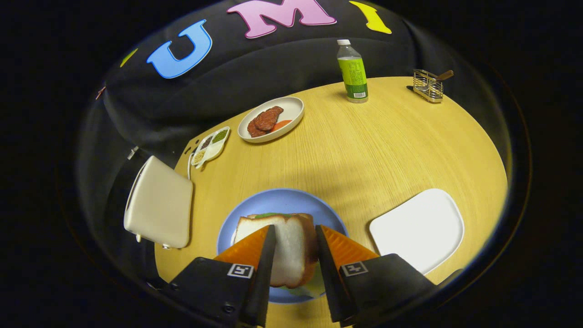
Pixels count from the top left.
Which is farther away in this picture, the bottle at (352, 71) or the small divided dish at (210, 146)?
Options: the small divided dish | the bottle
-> the small divided dish
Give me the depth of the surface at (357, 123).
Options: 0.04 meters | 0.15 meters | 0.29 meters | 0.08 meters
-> 0.29 meters
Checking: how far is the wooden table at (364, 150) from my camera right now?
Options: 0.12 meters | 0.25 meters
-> 0.25 meters
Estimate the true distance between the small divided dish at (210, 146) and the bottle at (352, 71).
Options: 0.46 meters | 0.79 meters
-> 0.46 meters
